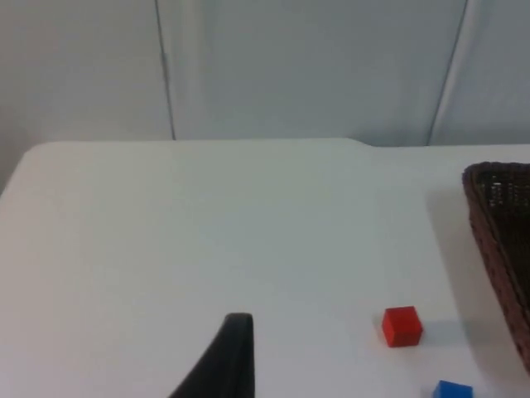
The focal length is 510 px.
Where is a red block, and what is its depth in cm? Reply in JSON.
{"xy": [402, 325], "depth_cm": 49.6}
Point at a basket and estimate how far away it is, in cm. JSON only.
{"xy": [495, 186], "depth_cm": 62.1}
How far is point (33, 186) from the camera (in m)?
0.690
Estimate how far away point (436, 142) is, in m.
0.807
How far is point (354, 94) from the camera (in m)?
0.740
